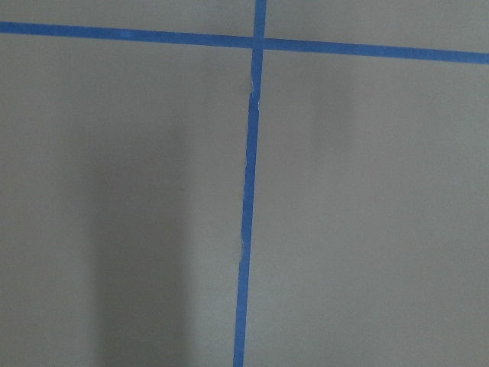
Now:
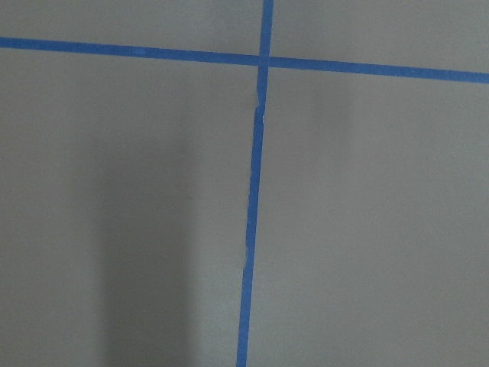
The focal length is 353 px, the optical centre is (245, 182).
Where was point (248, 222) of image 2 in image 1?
[244, 215]
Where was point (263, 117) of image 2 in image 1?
[258, 103]
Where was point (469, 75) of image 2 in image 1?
[476, 56]
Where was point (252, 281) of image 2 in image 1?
[249, 276]
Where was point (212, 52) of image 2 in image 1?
[203, 34]
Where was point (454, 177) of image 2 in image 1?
[460, 165]
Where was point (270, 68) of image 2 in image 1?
[265, 50]
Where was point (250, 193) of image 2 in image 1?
[245, 183]
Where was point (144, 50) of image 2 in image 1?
[130, 33]
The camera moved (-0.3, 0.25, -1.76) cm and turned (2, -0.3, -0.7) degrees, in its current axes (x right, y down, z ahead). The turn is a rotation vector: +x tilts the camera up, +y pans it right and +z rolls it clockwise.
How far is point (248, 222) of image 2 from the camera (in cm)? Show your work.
Match in image 1: (244, 215)
Lens distortion: small
Corrected for the turn = (244, 215) rotated by (-2, 0.3, 0.7) degrees = (245, 227)
Parallax in y = 227 - 222 = 5 px, too small to triangulate
Depth by eye ≈ 35.1 cm
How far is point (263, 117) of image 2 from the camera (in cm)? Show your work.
Match in image 1: (258, 103)
Lens distortion: small
Corrected for the turn = (258, 103) rotated by (-2, 0.3, 0.7) degrees = (261, 116)
Parallax in x = 261 - 263 = -2 px, too small to triangulate
Depth by eye ≈ 34.7 cm
